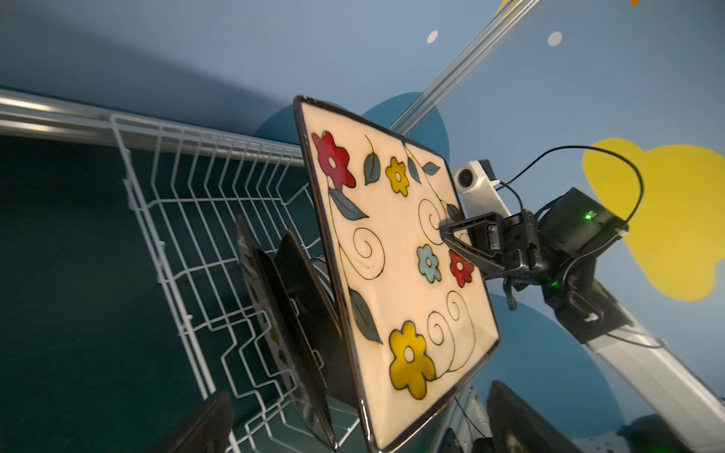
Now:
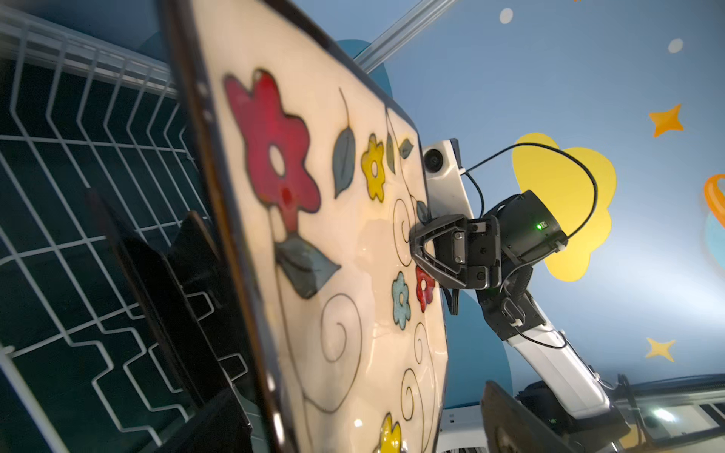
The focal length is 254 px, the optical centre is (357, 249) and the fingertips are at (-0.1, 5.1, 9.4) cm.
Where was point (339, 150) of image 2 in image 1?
[367, 163]
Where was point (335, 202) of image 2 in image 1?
[365, 186]
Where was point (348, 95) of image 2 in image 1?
[371, 137]
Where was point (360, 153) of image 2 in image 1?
[383, 166]
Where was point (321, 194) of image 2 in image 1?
[356, 181]
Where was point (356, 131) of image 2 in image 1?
[379, 155]
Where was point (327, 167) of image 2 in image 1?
[360, 170]
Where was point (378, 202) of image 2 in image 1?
[402, 195]
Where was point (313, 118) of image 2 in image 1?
[350, 148]
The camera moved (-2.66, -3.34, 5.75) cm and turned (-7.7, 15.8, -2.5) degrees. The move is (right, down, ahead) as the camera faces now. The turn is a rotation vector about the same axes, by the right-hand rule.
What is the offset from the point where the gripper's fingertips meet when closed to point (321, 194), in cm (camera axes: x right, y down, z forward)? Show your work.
In image 1: (356, 181)
Lens distortion: small, but non-square pixels can throw off triangulation
Estimated depth ≈ 8.8 cm
Right of the camera = (x - centre x) * depth / focal length = (321 - 357) * 8.8 / 254 = -1.2 cm
Down from the camera = (y - centre y) * depth / focal length = (194 - 249) * 8.8 / 254 = -1.9 cm
Offset = (right, down, depth) - fingertips = (-1.2, -1.9, 8.8) - (-0.1, 5.1, 9.4) = (-1.1, -7.0, -0.6) cm
Between the fingers? no
